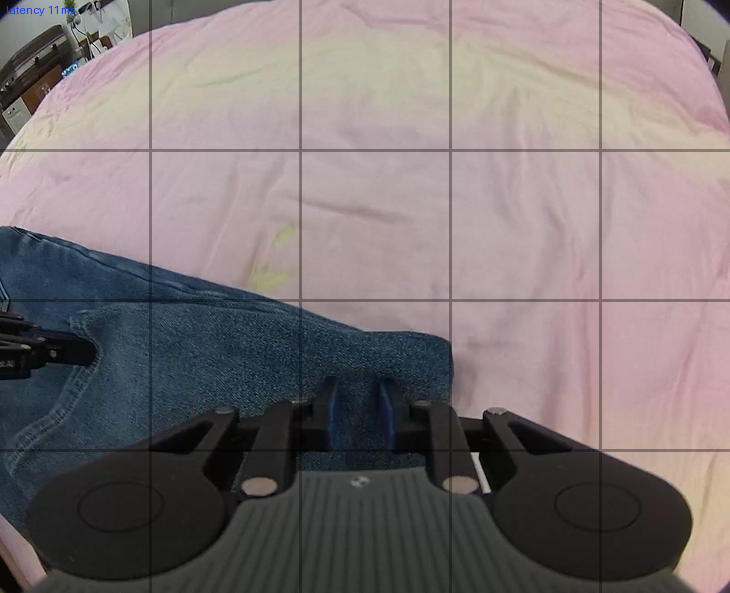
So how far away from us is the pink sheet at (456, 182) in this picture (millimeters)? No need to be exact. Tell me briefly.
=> Maybe 231 mm.
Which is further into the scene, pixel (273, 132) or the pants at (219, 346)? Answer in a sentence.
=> Pixel (273, 132) is more distant.
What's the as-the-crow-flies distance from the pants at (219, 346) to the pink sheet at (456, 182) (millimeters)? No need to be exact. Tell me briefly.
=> roughly 192 mm
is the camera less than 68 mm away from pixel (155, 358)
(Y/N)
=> N
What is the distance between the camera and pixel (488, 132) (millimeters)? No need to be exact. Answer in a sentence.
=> Pixel (488, 132) sits about 258 mm away.
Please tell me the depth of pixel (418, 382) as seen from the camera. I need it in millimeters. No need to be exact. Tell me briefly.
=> 145 mm.
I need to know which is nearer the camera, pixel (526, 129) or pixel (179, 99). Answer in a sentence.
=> I'd say pixel (526, 129).
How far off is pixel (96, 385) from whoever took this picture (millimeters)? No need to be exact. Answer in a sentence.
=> It's about 160 mm away.
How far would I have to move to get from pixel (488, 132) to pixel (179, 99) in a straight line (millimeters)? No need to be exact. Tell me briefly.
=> ~402 mm
